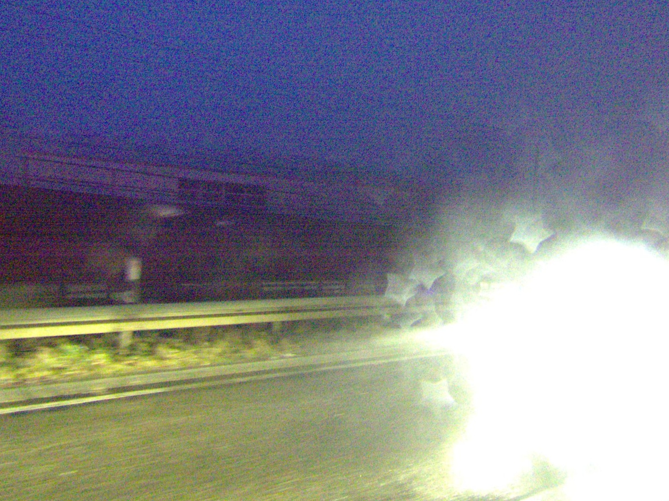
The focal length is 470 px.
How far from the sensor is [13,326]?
4.68 m

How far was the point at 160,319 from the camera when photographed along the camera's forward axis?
5473 millimetres

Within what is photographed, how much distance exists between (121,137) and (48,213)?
28.1ft

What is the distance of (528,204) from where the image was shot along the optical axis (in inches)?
1392

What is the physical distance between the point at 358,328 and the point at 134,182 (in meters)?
18.4

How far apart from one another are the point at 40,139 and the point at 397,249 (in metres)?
16.9

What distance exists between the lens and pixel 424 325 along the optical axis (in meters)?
7.75

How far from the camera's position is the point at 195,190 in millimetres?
23600

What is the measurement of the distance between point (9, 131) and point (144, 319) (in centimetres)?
1919

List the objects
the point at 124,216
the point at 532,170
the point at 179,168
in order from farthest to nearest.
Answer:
the point at 532,170, the point at 179,168, the point at 124,216

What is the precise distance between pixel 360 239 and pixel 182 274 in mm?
9644

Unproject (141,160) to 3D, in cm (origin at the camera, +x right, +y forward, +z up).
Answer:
(-932, 2223, 418)

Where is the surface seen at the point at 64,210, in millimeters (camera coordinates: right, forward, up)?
(-8455, 14337, 1191)

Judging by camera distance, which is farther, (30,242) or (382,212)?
(382,212)

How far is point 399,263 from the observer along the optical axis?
2599 cm

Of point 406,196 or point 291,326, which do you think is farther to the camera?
point 406,196

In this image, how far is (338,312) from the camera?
7022mm

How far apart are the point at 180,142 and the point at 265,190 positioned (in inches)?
197

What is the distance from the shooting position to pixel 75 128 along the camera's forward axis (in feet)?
68.0

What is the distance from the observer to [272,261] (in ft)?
84.5

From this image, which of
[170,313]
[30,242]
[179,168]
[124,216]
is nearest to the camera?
[170,313]

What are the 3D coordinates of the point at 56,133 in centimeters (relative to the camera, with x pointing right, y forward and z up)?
(-1236, 2035, 498)
